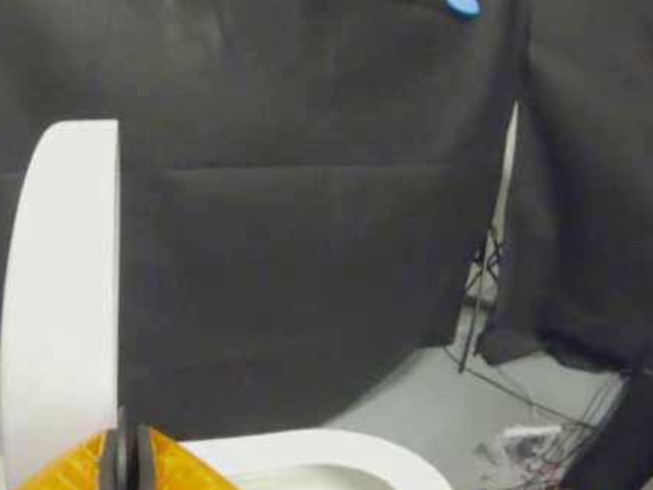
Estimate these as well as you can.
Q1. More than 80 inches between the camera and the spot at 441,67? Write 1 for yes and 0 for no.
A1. 0

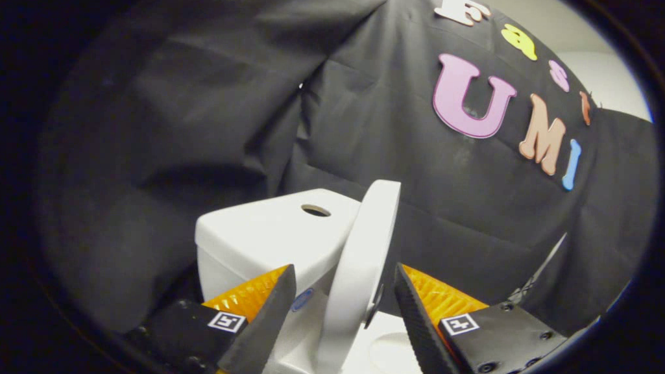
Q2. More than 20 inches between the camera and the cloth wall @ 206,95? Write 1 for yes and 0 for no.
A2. 0

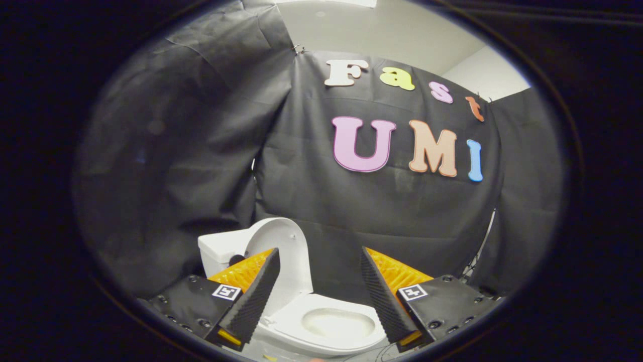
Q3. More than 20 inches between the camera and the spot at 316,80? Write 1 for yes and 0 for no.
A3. 1

